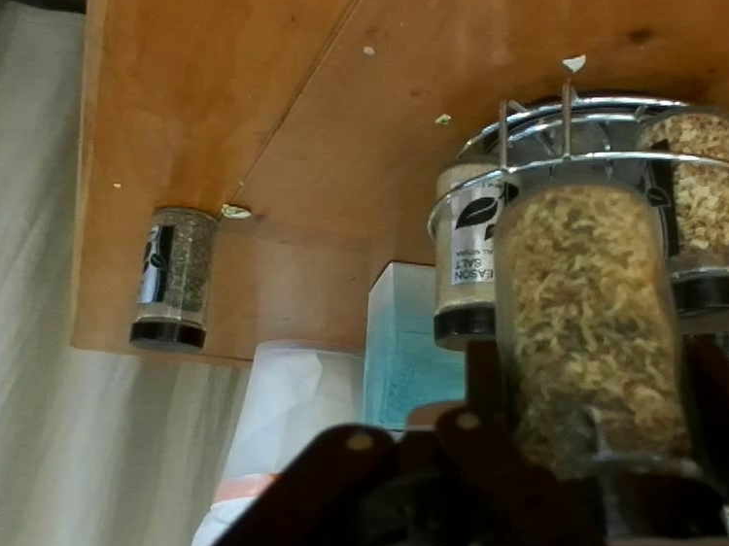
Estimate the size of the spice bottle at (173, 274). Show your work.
Physical span ≈ 9.4 cm
Edge pixels: (165, 350), (181, 208)
Span in the image = √((181 − 165)² + (350 − 208)²) = 143 px
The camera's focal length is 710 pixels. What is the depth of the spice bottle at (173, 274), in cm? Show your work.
Distance = focal length × physical span ÷ span in the image = 710 × 9.4 ÷ 143 = 46.7 cm
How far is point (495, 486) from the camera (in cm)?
9.9
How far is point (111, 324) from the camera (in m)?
0.87
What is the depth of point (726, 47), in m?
0.28
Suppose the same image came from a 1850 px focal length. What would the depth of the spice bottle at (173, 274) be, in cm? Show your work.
Distance = focal length × physical span ÷ span in the image = 1850 × 9.4 ÷ 143 = 121.6 cm
